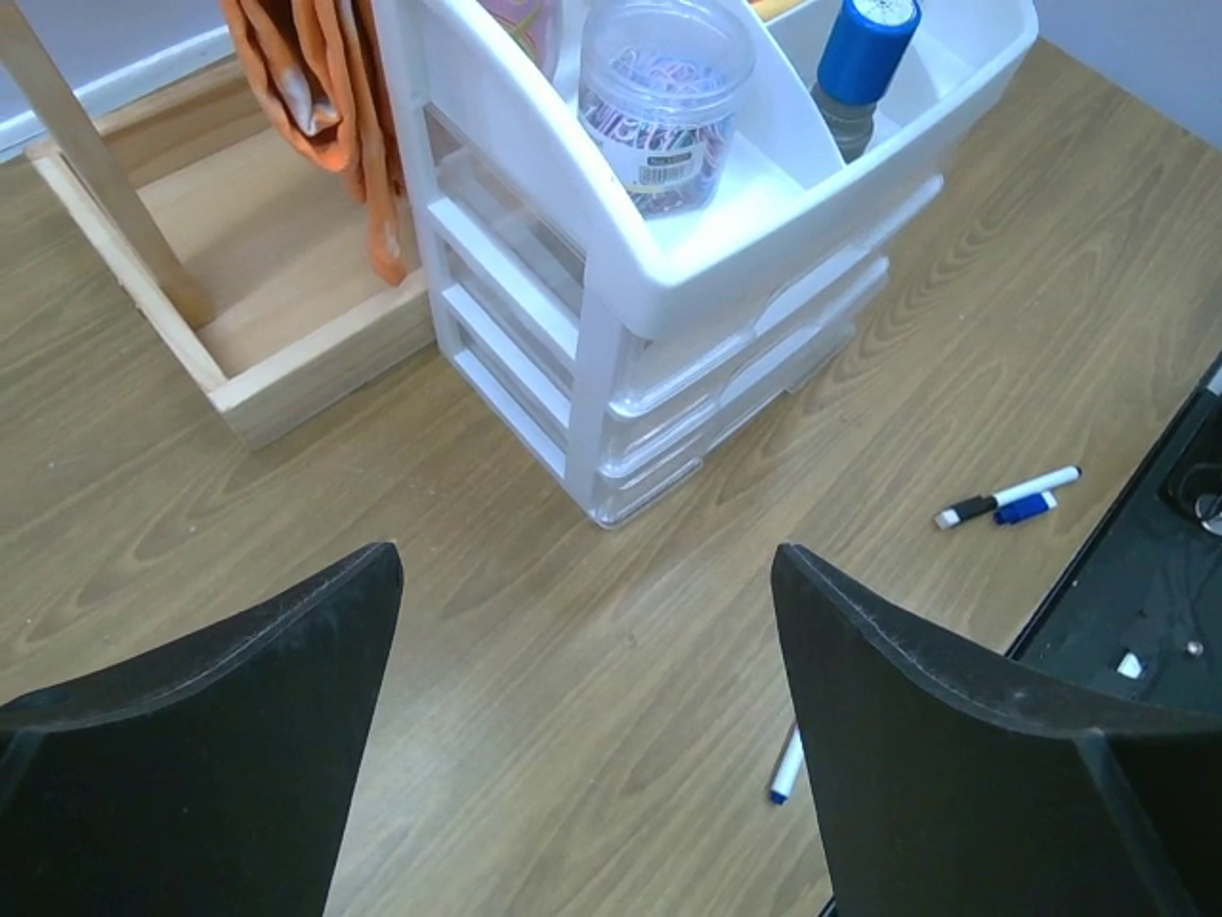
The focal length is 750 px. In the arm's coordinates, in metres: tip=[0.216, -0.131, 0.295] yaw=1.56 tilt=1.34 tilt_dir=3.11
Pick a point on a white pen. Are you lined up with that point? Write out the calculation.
White pen: at (974, 507)
Going straight down, the gripper lands at: (557, 737)
Error right in the image ≈ 0.256 m
Error up in the image ≈ 0.139 m
Image right, in the arm's axes = (cos(yaw), sin(yaw)) = (cos(1.56), sin(1.56)) = (0.011, 1.000)
Image up, in the arm's axes = (-sin(yaw), cos(yaw)) = (-1.000, 0.011)
Move = error right · image right + error up · image up = 0.256 · (0.011, 1.000) + 0.139 · (-1.000, 0.011) = (-0.136, 0.258) m
Target = tip + move = (0.216, -0.131) + (-0.136, 0.258) = (0.080, 0.127) m
Distance to move = √((-0.136)² + 0.258²) = 0.292 m
Lined up (within 0.02 m)? 0.292 ≥ 0.02, so no
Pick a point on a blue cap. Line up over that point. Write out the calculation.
Blue cap: at (863, 52)
Going straight down, the gripper lands at: (557, 737)
Error right in the image ≈ 0.094 m
Error up in the image ≈ 0.195 m
Image right, in the arm's axes = (cos(yaw), sin(yaw)) = (cos(1.56), sin(1.56)) = (0.011, 1.000)
Image up, in the arm's axes = (-sin(yaw), cos(yaw)) = (-1.000, 0.011)
Move = error right · image right + error up · image up = 0.094 · (0.011, 1.000) + 0.195 · (-1.000, 0.011) = (-0.194, 0.096) m
Target = tip + move = (0.216, -0.131) + (-0.194, 0.096) = (0.022, -0.035) m
Distance to move = √((-0.194)² + 0.096²) = 0.216 m
Lined up already (within 0.02 m)? 0.216 ≥ 0.02, so no
